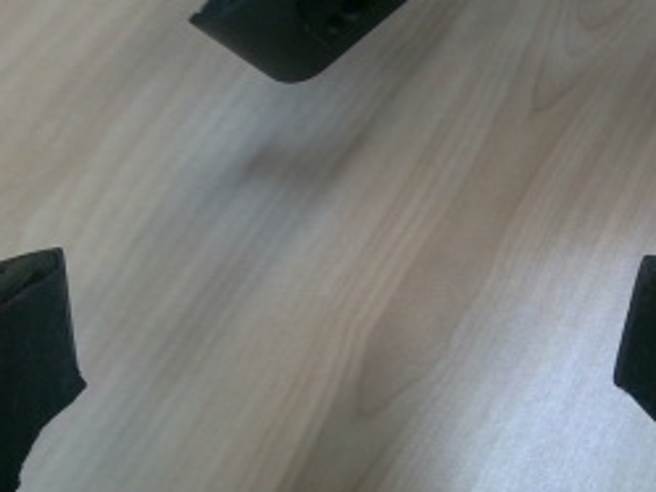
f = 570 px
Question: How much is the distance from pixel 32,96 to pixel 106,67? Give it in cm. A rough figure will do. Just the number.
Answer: 3

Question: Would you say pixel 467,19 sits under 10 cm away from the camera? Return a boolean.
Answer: false

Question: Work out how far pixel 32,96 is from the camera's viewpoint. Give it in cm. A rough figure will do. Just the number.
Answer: 21

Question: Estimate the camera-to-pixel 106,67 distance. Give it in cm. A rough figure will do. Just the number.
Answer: 22

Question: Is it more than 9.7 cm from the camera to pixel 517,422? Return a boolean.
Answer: true

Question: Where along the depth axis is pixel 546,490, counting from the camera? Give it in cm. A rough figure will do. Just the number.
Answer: 17

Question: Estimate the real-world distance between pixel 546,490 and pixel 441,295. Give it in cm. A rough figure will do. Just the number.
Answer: 6

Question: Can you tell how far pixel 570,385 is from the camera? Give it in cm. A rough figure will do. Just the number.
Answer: 18

